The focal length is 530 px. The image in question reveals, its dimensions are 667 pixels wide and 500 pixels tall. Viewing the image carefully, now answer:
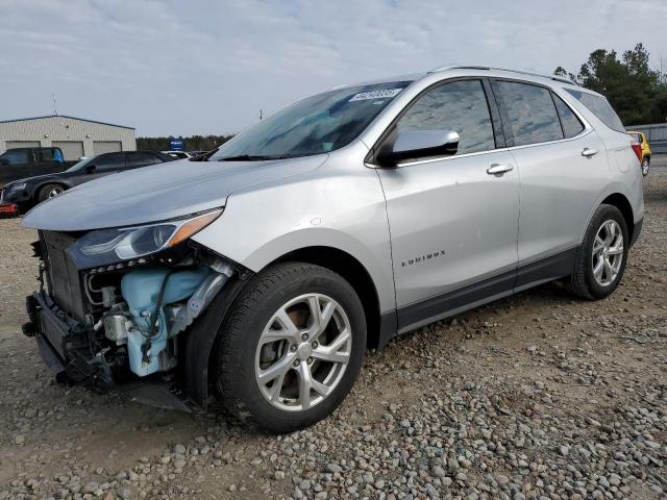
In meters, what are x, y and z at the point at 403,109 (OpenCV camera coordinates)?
(0.39, -0.77, 2.90)

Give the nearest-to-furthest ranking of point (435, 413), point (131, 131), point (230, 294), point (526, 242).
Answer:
point (230, 294)
point (435, 413)
point (526, 242)
point (131, 131)

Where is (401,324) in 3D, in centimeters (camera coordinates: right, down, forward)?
(37, 40, 287)

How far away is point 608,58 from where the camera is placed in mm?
53000

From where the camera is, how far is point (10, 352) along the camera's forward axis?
3.71m

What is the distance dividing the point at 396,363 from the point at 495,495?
50.0 inches

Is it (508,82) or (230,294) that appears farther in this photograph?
(508,82)

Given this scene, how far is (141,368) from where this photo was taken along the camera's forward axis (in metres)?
2.17

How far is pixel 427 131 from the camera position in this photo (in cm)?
265

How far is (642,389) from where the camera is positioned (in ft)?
9.20

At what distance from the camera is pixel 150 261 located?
213 cm

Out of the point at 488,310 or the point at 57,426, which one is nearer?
the point at 57,426

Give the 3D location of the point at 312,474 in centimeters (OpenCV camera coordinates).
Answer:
(-9, 94, 223)

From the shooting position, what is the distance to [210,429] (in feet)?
8.55

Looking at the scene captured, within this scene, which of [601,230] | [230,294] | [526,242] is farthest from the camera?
[601,230]

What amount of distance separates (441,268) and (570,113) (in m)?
1.96

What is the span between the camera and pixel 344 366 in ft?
8.57

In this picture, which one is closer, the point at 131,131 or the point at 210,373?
the point at 210,373

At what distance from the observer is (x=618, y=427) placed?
2.45 meters

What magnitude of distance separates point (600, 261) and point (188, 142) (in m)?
43.7

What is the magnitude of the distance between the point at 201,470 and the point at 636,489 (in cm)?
175

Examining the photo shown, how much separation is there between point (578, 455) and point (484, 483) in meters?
0.47

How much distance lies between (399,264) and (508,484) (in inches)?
44.4
